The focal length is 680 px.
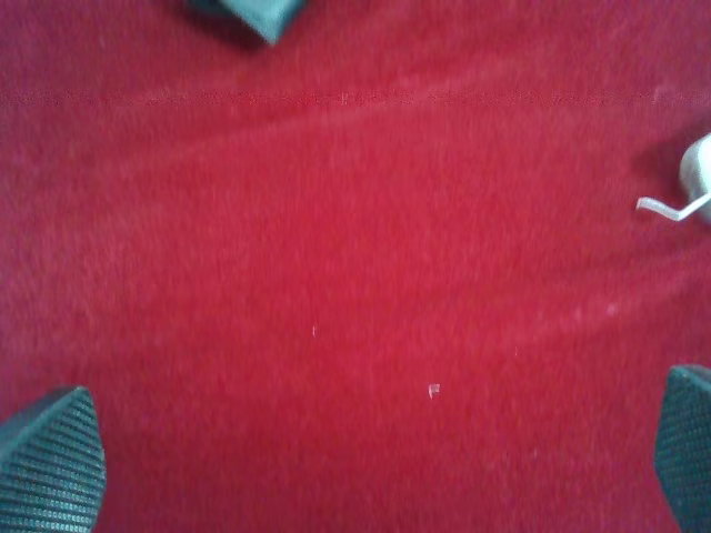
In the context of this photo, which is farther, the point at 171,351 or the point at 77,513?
the point at 171,351

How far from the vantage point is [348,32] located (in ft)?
1.307

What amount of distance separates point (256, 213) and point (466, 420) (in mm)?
151

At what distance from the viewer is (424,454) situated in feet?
1.058

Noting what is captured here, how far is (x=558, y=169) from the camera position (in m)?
0.379

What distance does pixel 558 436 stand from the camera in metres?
0.329

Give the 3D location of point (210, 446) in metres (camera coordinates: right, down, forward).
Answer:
(-0.069, 0.084, 0.318)

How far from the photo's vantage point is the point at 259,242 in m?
0.353

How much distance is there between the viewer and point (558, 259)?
36.1cm

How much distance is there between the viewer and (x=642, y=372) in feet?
1.125

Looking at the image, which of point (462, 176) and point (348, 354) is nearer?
point (348, 354)

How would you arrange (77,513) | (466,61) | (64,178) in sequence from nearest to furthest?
(77,513) < (64,178) < (466,61)

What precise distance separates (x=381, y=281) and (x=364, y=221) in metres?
0.035

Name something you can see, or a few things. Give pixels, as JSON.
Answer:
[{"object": "wire hook", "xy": [659, 207]}]

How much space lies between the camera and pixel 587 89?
39.7cm

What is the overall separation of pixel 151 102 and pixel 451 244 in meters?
0.182

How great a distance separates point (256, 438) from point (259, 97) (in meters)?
0.186

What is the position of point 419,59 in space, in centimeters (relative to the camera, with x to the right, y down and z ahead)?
(3.5, -12.1, 39.6)
